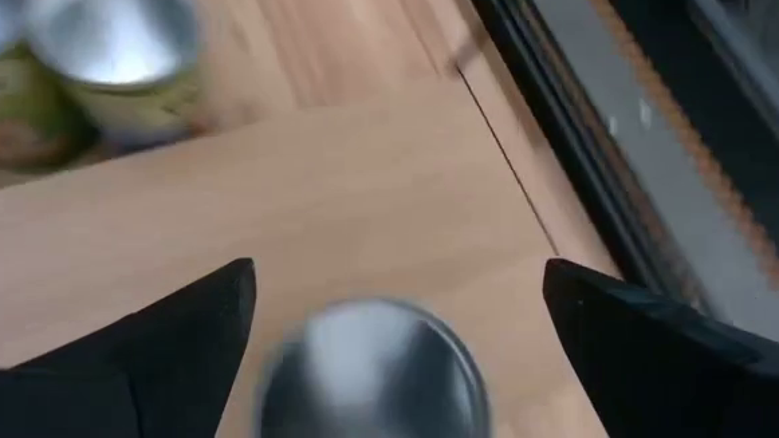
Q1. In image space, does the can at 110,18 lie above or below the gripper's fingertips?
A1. Above.

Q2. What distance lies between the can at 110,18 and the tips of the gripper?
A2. Approx. 174 millimetres.

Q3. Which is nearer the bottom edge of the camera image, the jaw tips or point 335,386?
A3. Point 335,386.

